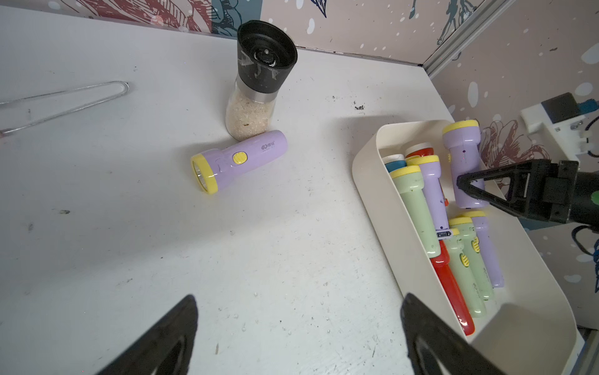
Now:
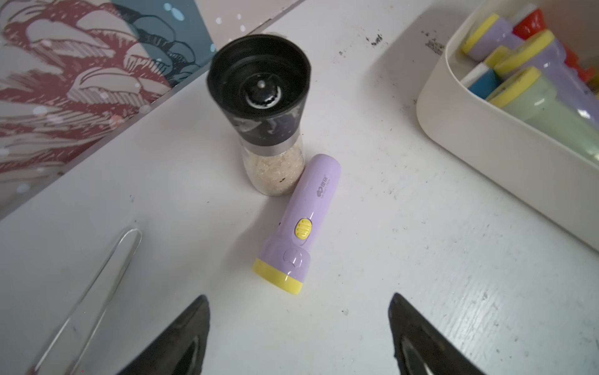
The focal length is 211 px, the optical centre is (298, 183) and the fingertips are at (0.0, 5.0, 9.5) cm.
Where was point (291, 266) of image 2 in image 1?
[219, 171]
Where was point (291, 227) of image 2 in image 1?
[233, 152]
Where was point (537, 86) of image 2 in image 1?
[413, 175]
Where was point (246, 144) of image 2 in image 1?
[237, 79]
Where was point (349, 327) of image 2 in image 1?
[228, 243]
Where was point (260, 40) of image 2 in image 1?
[280, 33]
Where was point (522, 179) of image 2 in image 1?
[386, 229]
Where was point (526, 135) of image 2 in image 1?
[396, 201]
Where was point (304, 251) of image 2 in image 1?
[232, 171]
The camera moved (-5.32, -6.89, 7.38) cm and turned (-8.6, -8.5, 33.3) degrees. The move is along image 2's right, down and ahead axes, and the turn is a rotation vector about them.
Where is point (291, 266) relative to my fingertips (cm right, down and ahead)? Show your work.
In image 1: (219, 171)
Lens distortion: small
With the camera's turn undone = (219, 171) rotated by (8.6, 8.5, -33.3) degrees = (249, 177)
Parallax in y = 177 - 266 = -89 px
Pixels from centre = 177 - 183 = -6 px
Depth = (focal length × move down - pixels from centre × move ahead) / parallax = (211 × (-6.89) - (-6) × 7.38) / (-89) = (-1453.79 - (-44.28)) / (-89) = -1409.51 / (-89) = 15.8 cm
Right of the camera ≈ -0.5 cm
Down from the camera ≈ 5.8 cm
Offset = (right, down, depth) - fingertips = (-0.5, 5.8, 15.8) - (0.0, 5.0, 9.5) = (-0.5, 0.8, 6.3) cm
Would the fingertips close on that exact spot? no
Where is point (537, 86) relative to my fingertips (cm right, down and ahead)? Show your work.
In image 1: (413, 175)
Lens distortion: small
With the camera's turn undone = (413, 175) rotated by (8.6, 8.5, -33.3) degrees = (425, 61)
Parallax in x = 425 - 537 = -112 px
Pixels from centre = 425 - 298 = 127 px
Depth = (focal length × move right - pixels from centre × move ahead) / parallax = (211 × (-5.32) - 127 × 7.38) / (-112) = (-1122.52 - 937.26) / (-112) = -2059.78 / (-112) = 18.4 cm
Right of the camera ≈ 21.0 cm
Down from the camera ≈ -8.0 cm
Offset = (right, down, depth) - fingertips = (21.0, -8.0, 18.4) - (0.0, 5.0, 9.5) = (21.0, -13.0, 8.9) cm
Would the fingertips close on that exact spot? no
